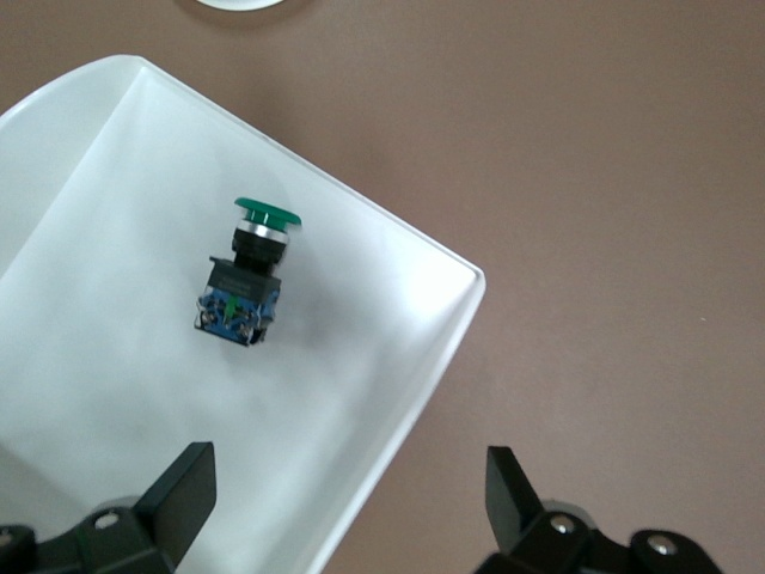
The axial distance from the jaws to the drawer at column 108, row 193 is 144 millimetres.
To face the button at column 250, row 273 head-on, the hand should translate 63 millimetres left and 57 millimetres up.
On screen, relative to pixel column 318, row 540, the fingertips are higher.
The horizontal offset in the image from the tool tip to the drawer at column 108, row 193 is 165 millimetres left.
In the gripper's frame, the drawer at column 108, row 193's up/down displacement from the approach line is 105 millimetres up.
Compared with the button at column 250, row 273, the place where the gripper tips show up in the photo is lower.
